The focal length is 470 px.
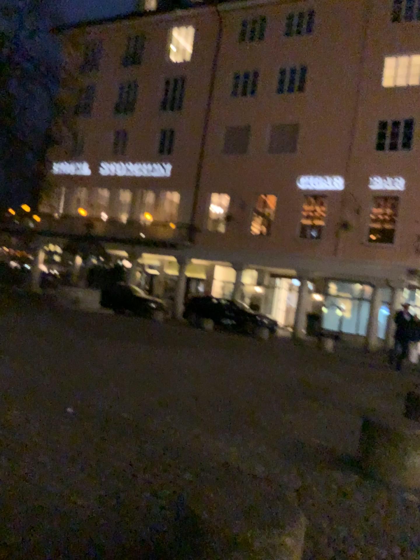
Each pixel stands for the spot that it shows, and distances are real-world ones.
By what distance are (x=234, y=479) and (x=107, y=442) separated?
1474 mm

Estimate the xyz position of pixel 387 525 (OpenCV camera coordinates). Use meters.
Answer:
(0.98, 1.39, 2.58)

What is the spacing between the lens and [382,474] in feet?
10.9

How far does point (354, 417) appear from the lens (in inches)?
194

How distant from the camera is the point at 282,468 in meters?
3.18

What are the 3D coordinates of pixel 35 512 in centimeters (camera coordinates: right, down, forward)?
(-81, 111, 218)

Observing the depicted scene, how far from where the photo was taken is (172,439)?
3.39m

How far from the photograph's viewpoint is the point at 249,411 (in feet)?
14.9

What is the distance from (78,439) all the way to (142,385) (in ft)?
5.89

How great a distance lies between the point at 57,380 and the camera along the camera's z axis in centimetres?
451

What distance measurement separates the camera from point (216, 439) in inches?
139

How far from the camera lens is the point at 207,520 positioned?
1616mm

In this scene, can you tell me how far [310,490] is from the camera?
9.55 feet

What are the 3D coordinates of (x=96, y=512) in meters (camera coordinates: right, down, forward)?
(-0.54, 1.14, 2.25)
